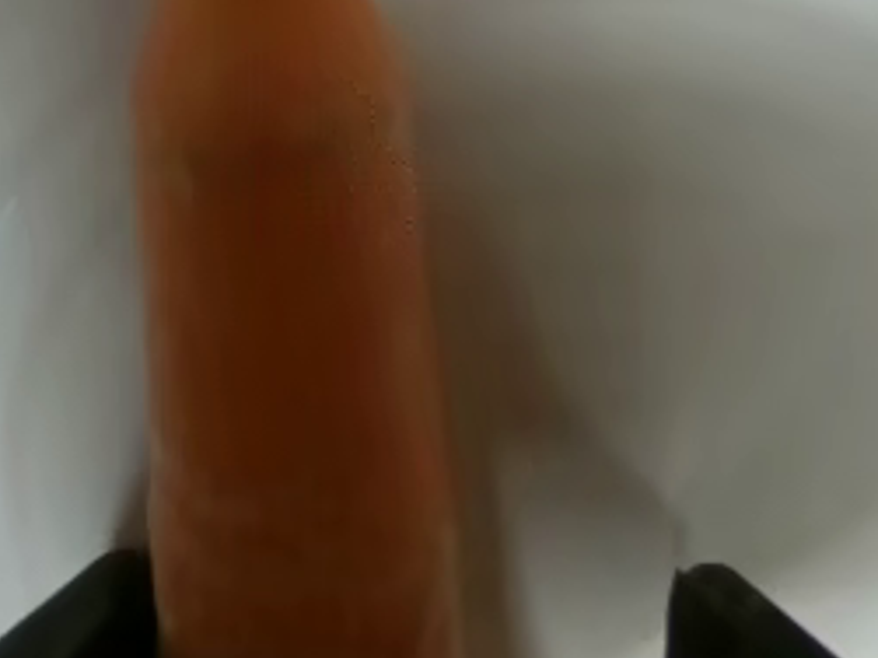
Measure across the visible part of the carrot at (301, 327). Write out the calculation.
True size ≈ 2.0 cm
Edges: (148, 332), (431, 324)
Size in pixels = sqrt((431 - 148)^2 + (332 - 324)^2) = 283 px
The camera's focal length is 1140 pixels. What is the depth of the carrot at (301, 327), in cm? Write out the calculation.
Depth = focal length * true size / size in pixels = 1140 * 2.0 / 283 = 8.1 cm
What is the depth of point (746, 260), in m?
0.09
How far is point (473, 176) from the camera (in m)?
0.08
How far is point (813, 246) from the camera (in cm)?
8.8
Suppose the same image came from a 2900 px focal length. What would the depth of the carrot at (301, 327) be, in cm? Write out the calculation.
Depth = focal length * true size / size in pixels = 2900 * 2.0 / 283 = 20.5 cm
